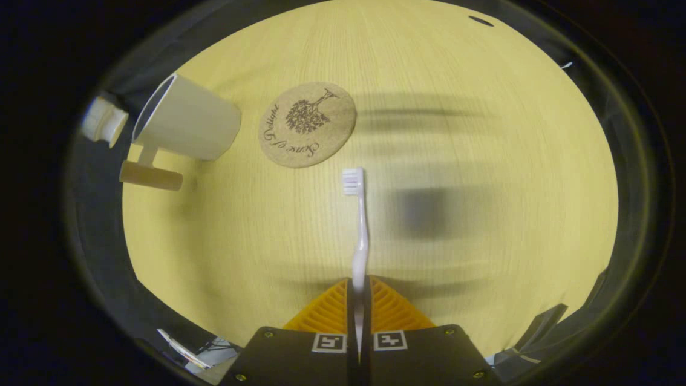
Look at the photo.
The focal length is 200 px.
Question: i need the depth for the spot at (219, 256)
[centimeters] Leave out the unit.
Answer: 17

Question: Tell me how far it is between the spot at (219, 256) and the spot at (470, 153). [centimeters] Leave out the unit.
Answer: 27

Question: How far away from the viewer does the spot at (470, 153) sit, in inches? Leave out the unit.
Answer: 5

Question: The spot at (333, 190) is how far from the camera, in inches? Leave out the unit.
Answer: 6

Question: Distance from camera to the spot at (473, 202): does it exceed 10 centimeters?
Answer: Yep.

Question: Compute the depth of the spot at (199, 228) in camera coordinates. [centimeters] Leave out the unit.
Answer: 19

